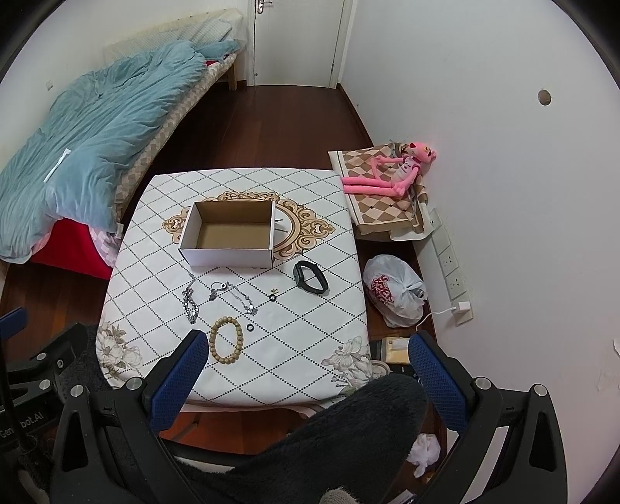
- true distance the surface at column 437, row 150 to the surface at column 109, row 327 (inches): 45.2
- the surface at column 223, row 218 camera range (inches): 19.8
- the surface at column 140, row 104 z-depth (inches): 23.9
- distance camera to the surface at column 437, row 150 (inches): 29.4
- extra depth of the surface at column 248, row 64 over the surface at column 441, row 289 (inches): 35.8
